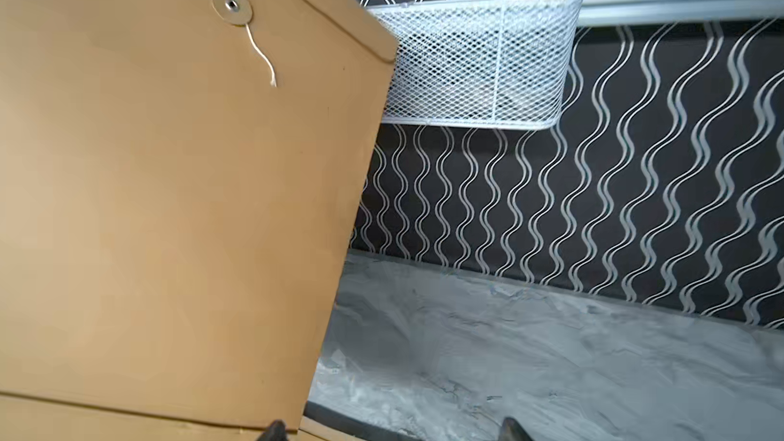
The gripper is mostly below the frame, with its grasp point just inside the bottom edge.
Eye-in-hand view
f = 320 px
In this wrist-cam shot, is the round button near x=232, y=4 on the left or the right side of the fingers?
left
I'd like to know the vertical offset, gripper frame, from my fingers' line to the round button near x=232, y=4.
127 mm up
how far is the round button near x=232, y=4 in front of gripper along the direction its pointing
approximately 177 mm
